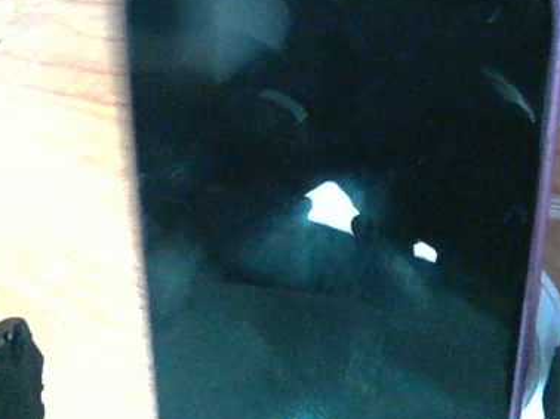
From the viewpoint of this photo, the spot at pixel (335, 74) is eight centimetres away.
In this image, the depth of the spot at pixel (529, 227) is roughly eight centimetres.
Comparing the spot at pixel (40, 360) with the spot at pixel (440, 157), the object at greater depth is the spot at pixel (40, 360).
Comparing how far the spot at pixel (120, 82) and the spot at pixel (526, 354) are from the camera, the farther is the spot at pixel (120, 82).
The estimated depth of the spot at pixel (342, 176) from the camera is nine centimetres.
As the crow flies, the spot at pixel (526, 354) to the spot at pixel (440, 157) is three centimetres.
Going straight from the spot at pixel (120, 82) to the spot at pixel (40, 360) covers six centimetres.
